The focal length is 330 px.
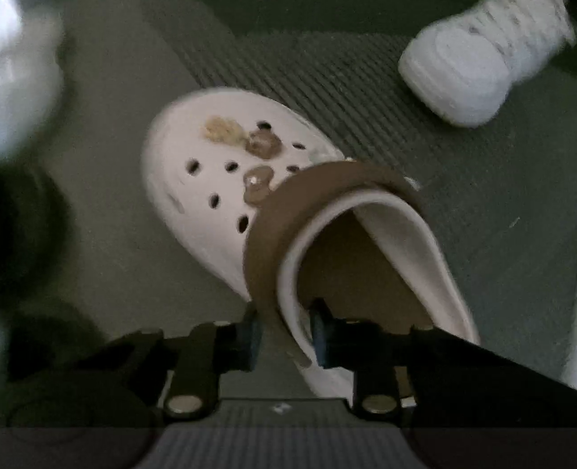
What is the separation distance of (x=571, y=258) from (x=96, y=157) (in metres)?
0.416

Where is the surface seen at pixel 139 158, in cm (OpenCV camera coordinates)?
(-11.5, -5.9, 23.5)

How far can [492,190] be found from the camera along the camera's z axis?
23.3 centimetres

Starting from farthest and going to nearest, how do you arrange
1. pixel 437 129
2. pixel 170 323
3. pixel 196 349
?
pixel 437 129, pixel 170 323, pixel 196 349

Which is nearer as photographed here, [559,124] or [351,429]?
[351,429]

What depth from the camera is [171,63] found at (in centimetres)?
26.8

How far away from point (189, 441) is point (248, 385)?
0.149 meters

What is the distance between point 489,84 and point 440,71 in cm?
4.9

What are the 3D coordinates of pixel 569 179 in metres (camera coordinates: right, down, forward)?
(0.280, -0.056, 0.241)

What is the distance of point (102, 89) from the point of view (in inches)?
10.26

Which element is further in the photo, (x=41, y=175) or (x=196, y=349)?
(x=41, y=175)

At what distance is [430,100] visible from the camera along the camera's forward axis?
218 mm

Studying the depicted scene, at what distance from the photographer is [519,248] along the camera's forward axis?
0.218 metres

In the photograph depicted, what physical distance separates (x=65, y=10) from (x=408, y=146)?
1.674 ft

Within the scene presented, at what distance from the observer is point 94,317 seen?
19.6 centimetres

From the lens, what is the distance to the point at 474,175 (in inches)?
9.29

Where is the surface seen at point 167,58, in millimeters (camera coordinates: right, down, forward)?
(-115, -168, 271)

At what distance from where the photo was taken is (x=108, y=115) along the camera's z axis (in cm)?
25.0

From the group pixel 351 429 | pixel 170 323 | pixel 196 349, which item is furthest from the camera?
pixel 170 323

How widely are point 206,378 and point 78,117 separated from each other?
292 mm

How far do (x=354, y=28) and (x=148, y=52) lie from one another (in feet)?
0.681

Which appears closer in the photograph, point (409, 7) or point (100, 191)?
point (100, 191)

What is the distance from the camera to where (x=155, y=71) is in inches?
10.45
